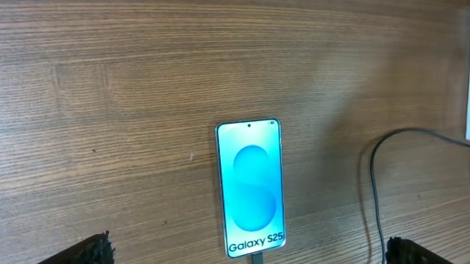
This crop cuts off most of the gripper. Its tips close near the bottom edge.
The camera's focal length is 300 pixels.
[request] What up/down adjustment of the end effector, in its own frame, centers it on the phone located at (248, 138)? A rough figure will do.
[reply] Down by 0.05 m.
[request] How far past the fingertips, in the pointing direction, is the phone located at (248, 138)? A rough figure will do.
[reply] 0.21 m.
